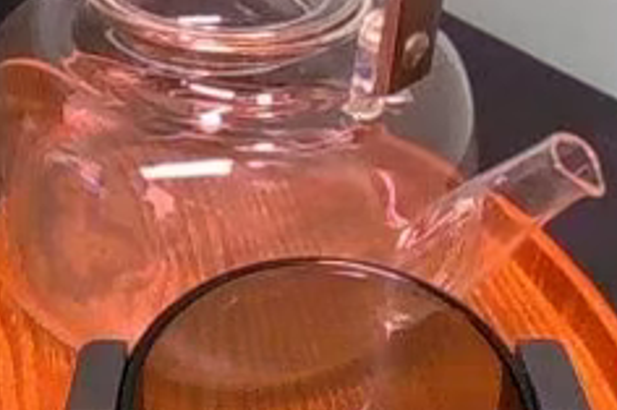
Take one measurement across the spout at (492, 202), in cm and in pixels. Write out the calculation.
Physical size ≈ 1.9 cm
Edges: (475, 177), (520, 241)
Size in the image = √((520 − 475)² + (241 − 177)²) = 78 px
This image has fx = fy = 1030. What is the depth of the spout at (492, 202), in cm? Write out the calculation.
Distance from the camera = focal length × physical size / size in the image = 1030 × 1.9 / 78 = 25.1 cm
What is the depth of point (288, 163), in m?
0.251
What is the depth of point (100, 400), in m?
0.164
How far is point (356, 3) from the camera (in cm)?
26.9
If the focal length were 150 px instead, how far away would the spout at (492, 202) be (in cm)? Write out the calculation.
Distance from the camera = focal length × physical size / size in the image = 150 × 1.9 / 78 = 3.7 cm
